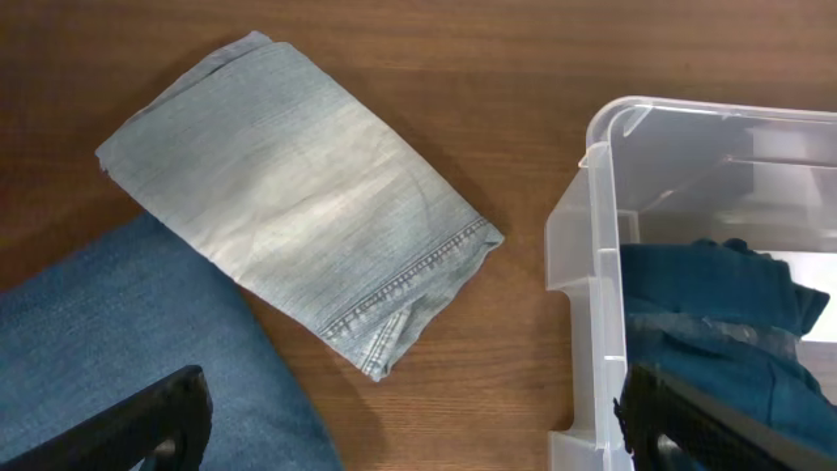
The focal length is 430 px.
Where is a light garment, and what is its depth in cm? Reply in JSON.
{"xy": [256, 158], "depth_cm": 30.1}
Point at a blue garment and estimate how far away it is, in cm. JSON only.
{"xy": [132, 313], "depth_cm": 26.9}
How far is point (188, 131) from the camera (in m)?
0.292
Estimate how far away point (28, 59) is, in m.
0.380
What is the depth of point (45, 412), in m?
0.250
